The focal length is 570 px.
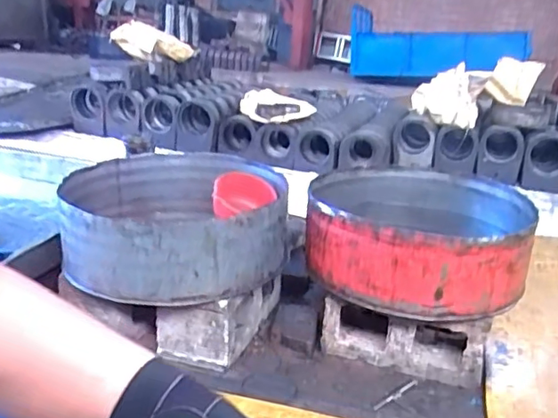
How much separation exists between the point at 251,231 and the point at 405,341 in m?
0.44

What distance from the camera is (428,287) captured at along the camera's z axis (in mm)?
1165

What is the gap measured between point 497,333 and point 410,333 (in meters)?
0.32

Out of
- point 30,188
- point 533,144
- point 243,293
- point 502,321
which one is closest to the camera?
point 243,293

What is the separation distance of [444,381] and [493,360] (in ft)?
0.54

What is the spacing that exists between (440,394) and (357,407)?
0.20 m

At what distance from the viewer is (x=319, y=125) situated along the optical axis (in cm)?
288.8

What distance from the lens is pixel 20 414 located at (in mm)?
358

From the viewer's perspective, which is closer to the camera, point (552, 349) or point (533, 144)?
point (552, 349)

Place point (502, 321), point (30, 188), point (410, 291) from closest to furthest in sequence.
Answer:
point (410, 291)
point (502, 321)
point (30, 188)

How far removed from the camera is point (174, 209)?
69.36 inches

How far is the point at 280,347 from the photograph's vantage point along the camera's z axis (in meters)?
1.40

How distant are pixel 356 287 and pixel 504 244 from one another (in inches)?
12.85

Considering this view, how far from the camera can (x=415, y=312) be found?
1.20 meters

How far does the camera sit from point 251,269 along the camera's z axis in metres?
1.30

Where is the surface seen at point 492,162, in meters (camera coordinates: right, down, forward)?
(1.029, -0.225, 2.678)

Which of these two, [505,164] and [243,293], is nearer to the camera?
[243,293]

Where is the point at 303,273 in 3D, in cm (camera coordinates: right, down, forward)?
(7.5, 19.9, 175.1)

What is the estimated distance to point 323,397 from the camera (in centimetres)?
124.4

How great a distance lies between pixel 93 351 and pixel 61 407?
3.7cm

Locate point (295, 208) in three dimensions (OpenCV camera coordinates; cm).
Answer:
(9.0, -0.2, 299.5)

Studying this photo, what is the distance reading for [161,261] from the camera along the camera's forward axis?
3.967 feet

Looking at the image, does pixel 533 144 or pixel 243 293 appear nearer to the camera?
pixel 243 293
